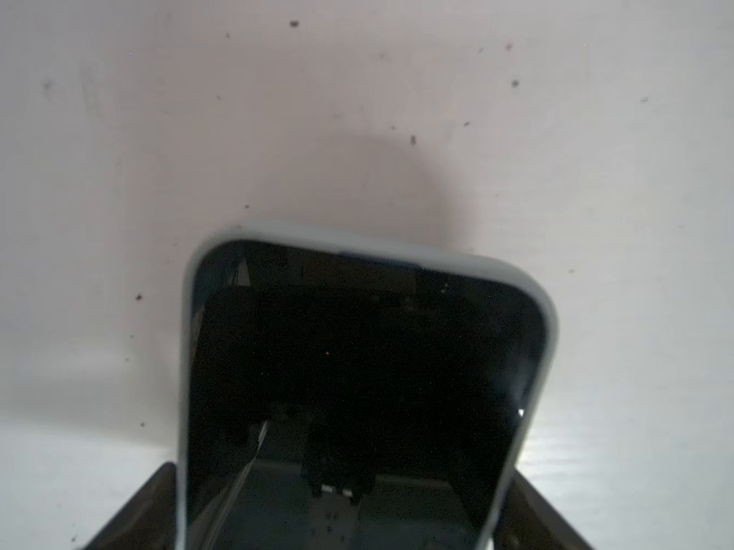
How much distance separates the camera from the surface at column 74, row 336 (inches)? Just the number.
3.6
Is the surface at column 47, row 1 in front of the surface at column 715, row 517, as seen from the camera?
yep
please estimate depth for the surface at column 14, row 290
Use inches. Just the number.
3.4
Camera distance of the surface at column 450, row 78 (inches)? Just the number.
3.4
Compute the depth of the surface at column 210, row 81 in camera coordinates. Use inches. Just the number.
3.1
Please tell me the depth of the surface at column 42, row 203 as seen from the camera. Use inches. Just the number.
3.2
How far is the surface at column 715, row 517 away from the surface at column 74, row 336 (inches)? Just the number.
7.5
I want to know how far the surface at column 450, row 78 is from the surface at column 14, row 290. Use inches. Just the number.
4.6
